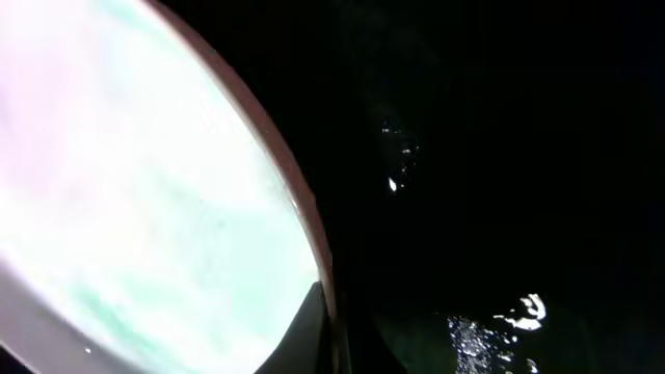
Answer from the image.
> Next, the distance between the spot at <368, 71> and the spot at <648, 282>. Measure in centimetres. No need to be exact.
7 centimetres.
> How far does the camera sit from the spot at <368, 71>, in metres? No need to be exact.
0.08 metres.
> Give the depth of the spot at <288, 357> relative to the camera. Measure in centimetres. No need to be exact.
6 centimetres.
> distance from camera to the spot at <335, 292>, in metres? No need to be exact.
0.09 metres.
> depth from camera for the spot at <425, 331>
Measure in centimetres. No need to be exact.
10 centimetres.
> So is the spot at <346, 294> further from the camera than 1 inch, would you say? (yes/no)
Yes.
